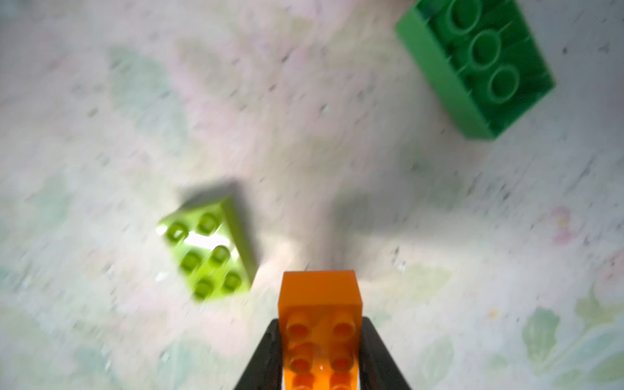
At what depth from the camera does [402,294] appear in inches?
5.74

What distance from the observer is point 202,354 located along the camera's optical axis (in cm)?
15.4

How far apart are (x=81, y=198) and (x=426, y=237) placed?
0.20m

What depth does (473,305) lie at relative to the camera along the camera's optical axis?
0.493ft

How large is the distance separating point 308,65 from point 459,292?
0.16 metres

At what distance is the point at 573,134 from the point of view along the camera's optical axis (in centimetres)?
11.9

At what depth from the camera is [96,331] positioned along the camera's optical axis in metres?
0.14

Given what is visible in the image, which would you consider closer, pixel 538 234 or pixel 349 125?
pixel 349 125

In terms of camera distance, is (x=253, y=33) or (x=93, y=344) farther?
(x=93, y=344)

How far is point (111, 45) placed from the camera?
0.336ft

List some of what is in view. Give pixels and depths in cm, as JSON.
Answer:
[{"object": "orange brick", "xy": [318, 293], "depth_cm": 8.1}]

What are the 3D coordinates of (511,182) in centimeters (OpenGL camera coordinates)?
(11.3, 1.1, -12.7)

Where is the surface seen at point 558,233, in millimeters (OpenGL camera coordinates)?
(152, -18, -137)

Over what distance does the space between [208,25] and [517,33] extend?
0.13 m

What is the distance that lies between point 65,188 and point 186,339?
110 millimetres

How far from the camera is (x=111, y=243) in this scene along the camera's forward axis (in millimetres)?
129

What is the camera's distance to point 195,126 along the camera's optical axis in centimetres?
11.3

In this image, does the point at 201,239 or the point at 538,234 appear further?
the point at 538,234
